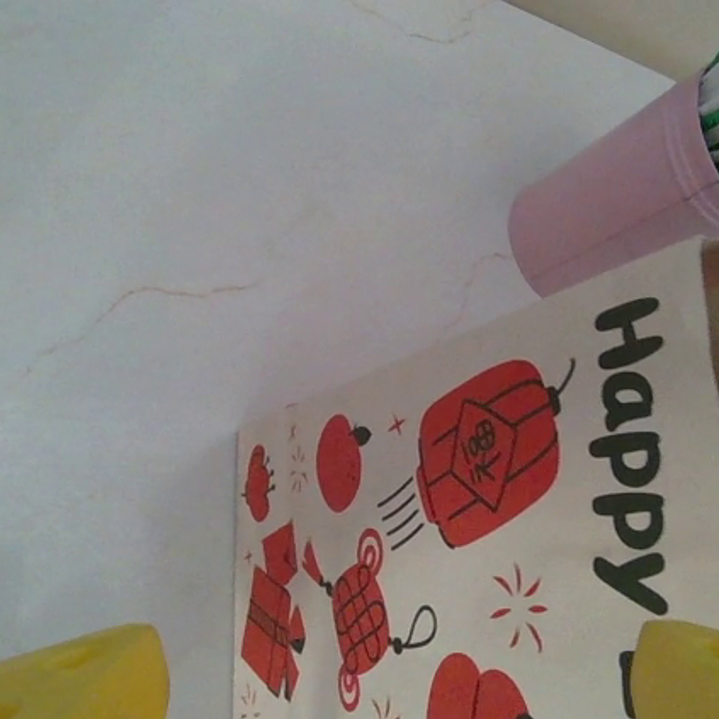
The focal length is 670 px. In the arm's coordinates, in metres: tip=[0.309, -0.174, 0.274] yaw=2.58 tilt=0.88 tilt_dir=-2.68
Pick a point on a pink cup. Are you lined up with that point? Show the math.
Pink cup: at (643, 191)
Spot straight below the gripper: (102, 615)
Gap right in the picture ≈ 0.255 m
Gap up in the picture ≈ 0.236 m
Picture right, in the arm's axes = (cos(yaw), sin(yaw)) = (cos(2.58), sin(2.58)) = (-0.846, 0.533)
Picture up, in the arm's axes = (-sin(yaw), cos(yaw)) = (-0.533, -0.846)
Move = gap right × picture right + gap up × picture up = 0.255 × (-0.846, 0.533) + 0.236 × (-0.533, -0.846) = (-0.342, -0.064) m
New position = tip + move = (0.309, -0.174) + (-0.342, -0.064) = (-0.033, -0.238) m
Length of the move = √((-0.342)² + (-0.064)²) = 0.348 m
Lined up (within 0.02 m)? 0.348 ≥ 0.02, so no
